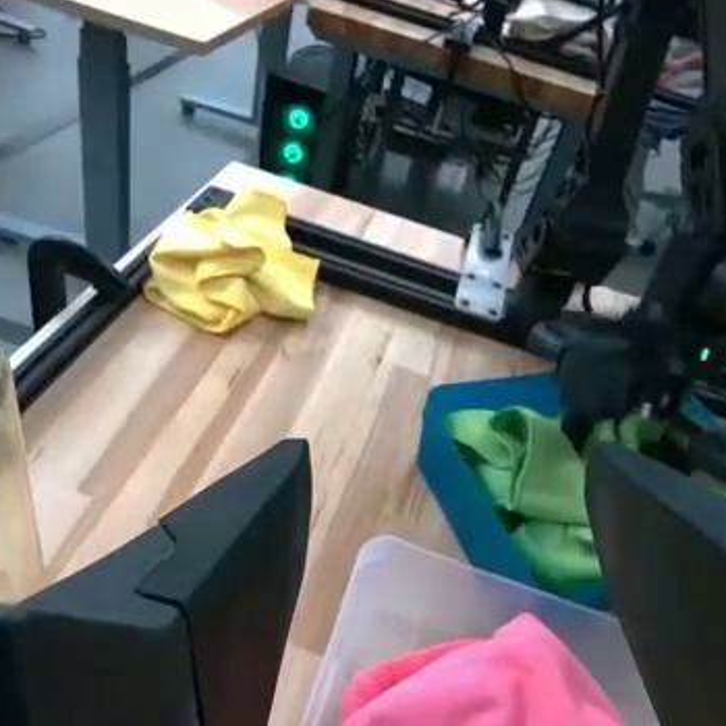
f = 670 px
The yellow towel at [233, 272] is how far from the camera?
625 mm

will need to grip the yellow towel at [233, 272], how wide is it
135 mm

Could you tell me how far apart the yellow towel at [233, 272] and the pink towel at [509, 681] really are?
428 mm

